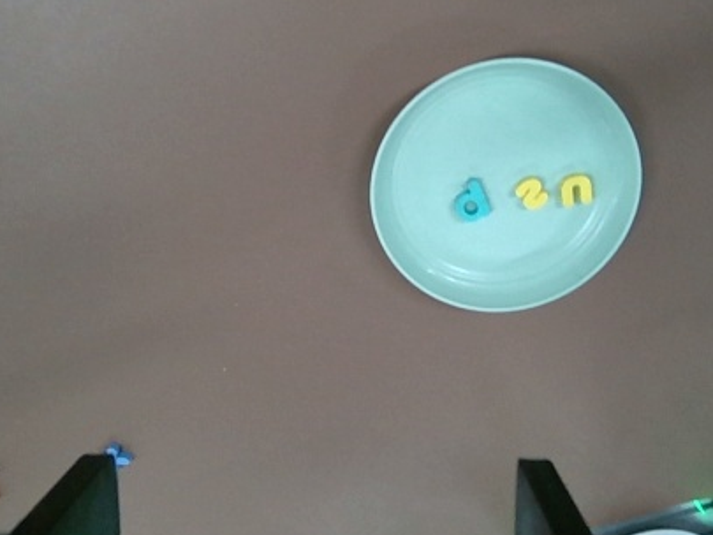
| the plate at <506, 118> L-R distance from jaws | right by 4.5in |
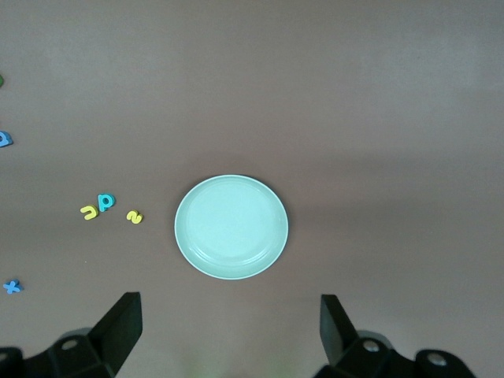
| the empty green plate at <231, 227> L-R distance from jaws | left by 1.1in |
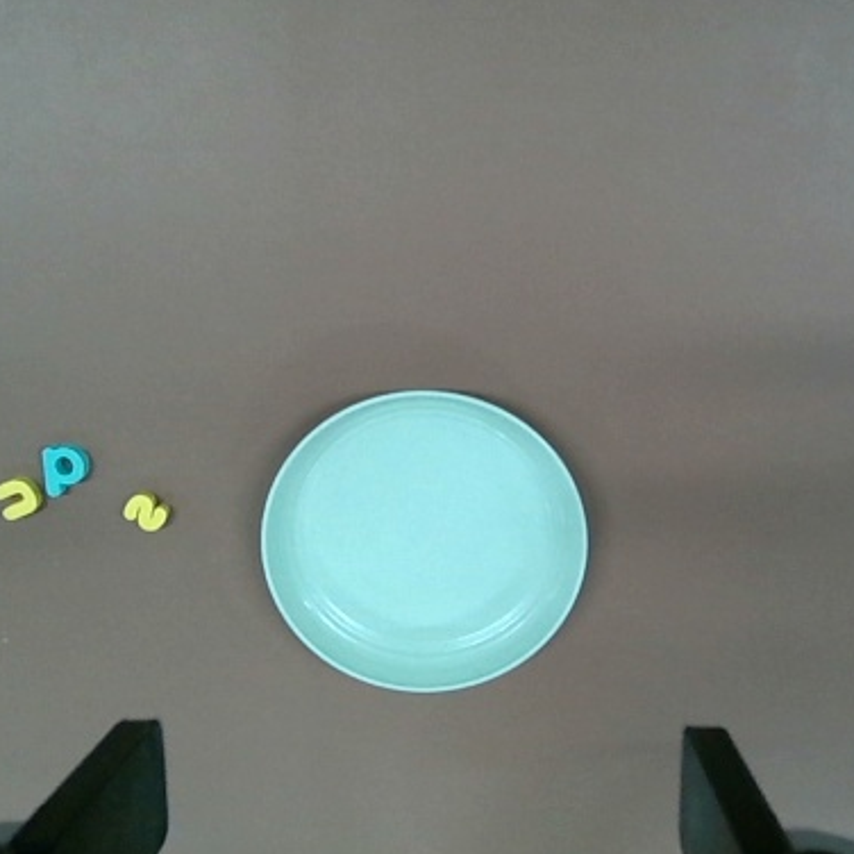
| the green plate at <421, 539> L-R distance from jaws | left by 1.1in |
